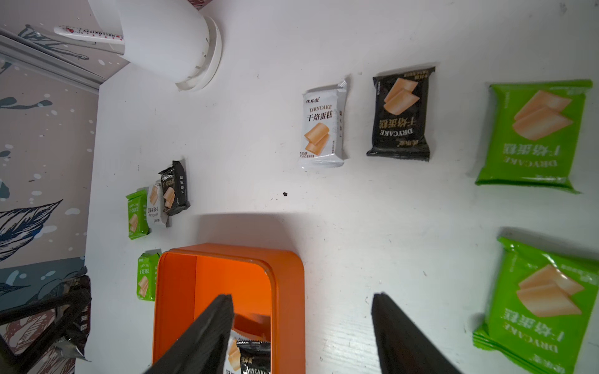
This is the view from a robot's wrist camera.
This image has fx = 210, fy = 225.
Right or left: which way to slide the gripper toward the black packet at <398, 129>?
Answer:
right
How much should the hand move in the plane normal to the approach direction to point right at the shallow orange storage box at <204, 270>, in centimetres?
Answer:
14 to the left, 15 down
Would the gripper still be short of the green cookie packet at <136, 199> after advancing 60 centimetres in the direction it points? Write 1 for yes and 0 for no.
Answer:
0
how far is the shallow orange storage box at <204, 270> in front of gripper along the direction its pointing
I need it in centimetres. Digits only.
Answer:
16
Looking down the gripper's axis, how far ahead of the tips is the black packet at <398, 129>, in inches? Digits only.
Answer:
5
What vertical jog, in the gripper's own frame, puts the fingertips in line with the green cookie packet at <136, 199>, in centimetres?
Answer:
11 down
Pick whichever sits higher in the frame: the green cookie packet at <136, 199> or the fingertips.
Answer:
the green cookie packet at <136, 199>
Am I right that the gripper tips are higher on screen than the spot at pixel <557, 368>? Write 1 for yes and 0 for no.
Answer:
1
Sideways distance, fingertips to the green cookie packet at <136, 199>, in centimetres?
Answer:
31 to the left
